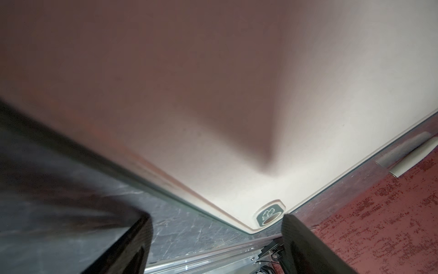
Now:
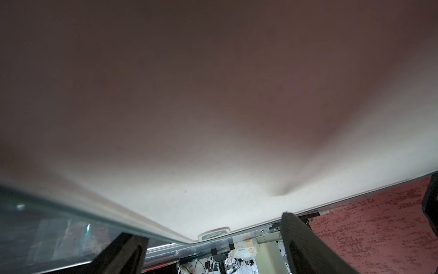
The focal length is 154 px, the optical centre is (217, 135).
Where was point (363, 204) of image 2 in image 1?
[334, 222]
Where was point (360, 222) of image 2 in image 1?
[335, 243]
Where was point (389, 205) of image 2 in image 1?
[354, 219]
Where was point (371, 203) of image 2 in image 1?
[339, 220]
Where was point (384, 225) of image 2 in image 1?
[355, 240]
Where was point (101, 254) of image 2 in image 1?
on the gripper
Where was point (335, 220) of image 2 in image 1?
hidden
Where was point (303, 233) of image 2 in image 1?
on the gripper
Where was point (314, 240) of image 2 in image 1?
on the gripper
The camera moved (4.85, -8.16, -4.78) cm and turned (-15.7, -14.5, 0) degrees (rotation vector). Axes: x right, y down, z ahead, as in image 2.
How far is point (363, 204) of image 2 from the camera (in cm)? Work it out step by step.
Same point in image 1: (334, 222)
Lens distortion: small, but non-square pixels can throw off triangulation
Estimated depth ≈ 58.6 cm
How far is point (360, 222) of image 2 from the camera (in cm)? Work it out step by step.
Same point in image 1: (335, 243)
Lens distortion: small, but non-square pixels can throw off triangulation
Estimated depth ≈ 58.7 cm
